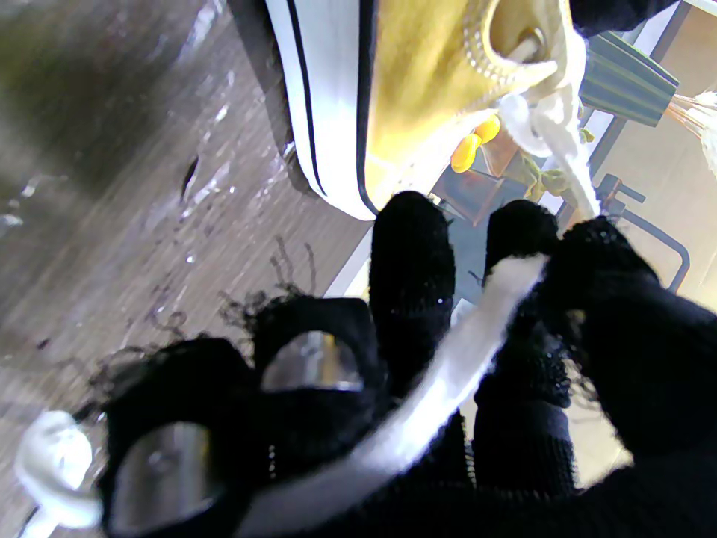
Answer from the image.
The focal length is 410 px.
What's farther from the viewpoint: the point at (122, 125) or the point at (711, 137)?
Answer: The point at (711, 137).
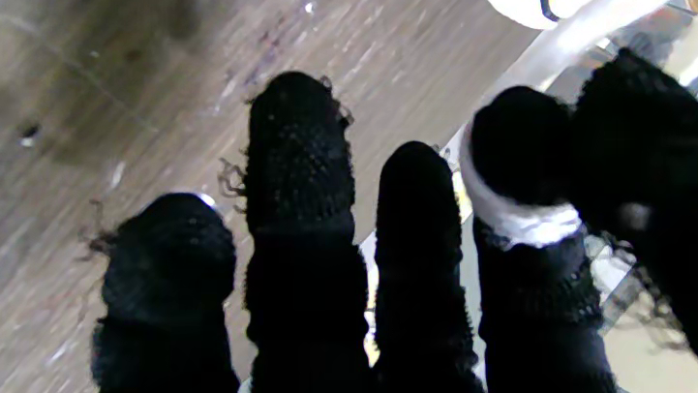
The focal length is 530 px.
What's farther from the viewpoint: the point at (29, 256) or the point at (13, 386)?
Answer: The point at (13, 386).
